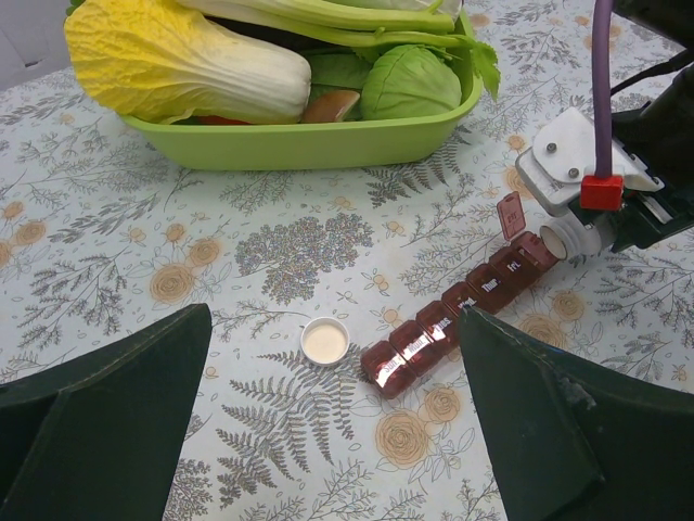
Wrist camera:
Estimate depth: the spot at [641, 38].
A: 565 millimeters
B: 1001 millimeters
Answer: A: 565 millimeters
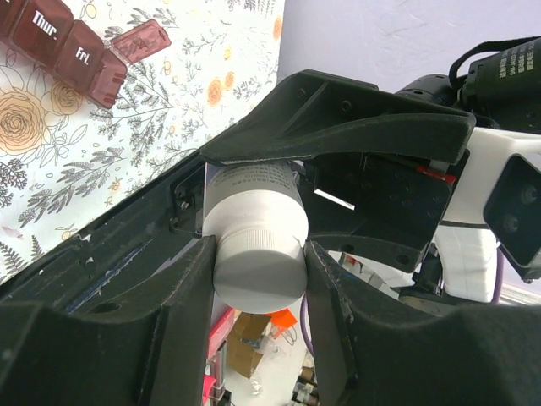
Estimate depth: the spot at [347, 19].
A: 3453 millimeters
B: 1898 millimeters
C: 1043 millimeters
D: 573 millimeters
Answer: D: 573 millimeters
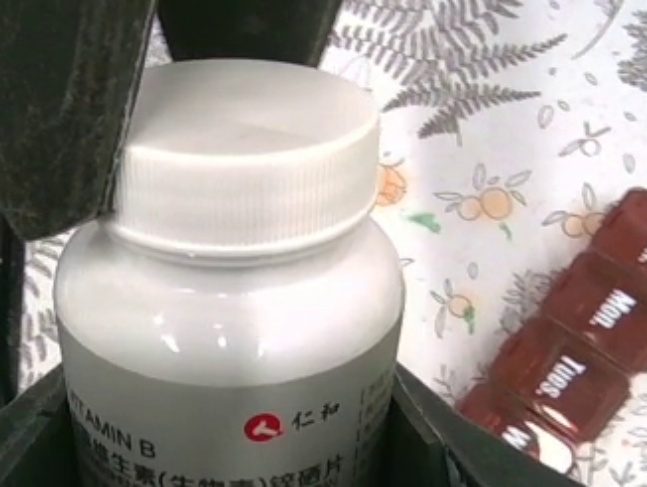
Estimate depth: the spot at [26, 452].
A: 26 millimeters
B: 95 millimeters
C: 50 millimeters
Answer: B: 95 millimeters
